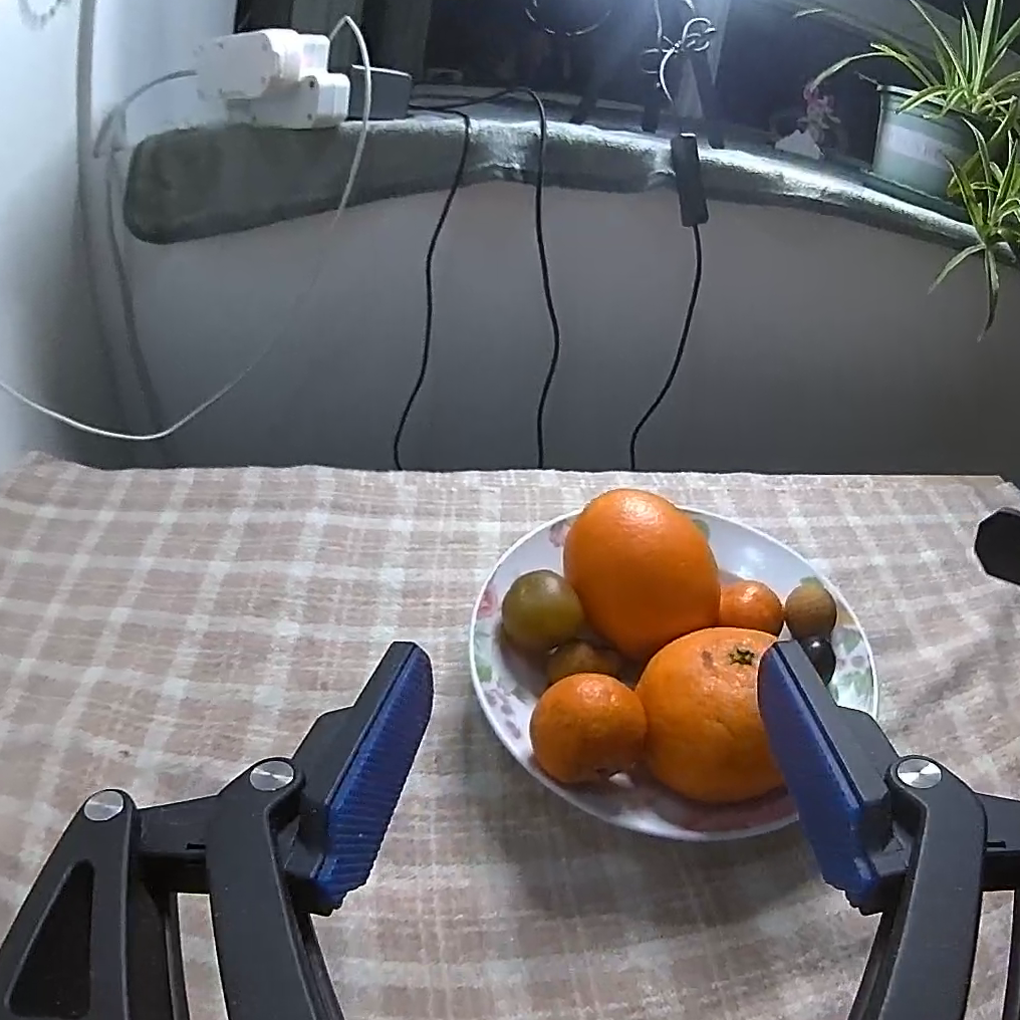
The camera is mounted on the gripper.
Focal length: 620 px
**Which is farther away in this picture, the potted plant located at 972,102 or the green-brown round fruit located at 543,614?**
potted plant

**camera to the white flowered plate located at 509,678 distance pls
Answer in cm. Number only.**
23.7

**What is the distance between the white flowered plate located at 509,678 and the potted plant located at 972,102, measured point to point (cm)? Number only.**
62.1

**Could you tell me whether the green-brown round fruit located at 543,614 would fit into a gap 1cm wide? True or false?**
false

